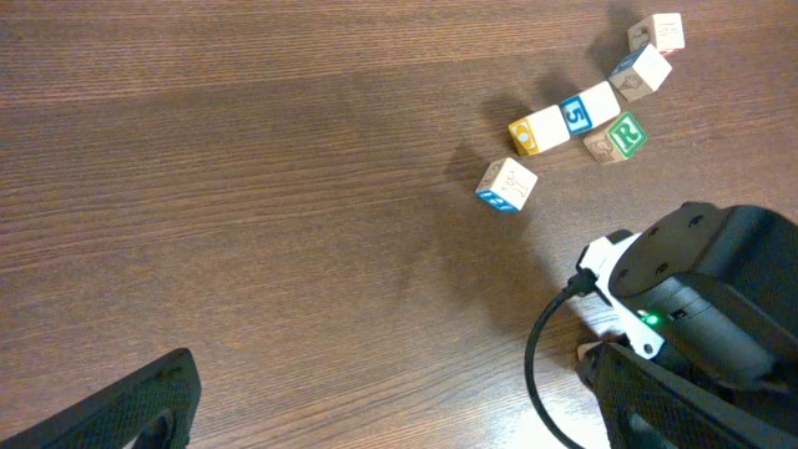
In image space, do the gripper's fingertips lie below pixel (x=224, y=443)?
Nope.
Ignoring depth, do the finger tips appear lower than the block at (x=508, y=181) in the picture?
Yep.
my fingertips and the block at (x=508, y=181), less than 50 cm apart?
Yep.
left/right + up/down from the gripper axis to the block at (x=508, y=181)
Right 8.3 cm; down 3.4 cm.
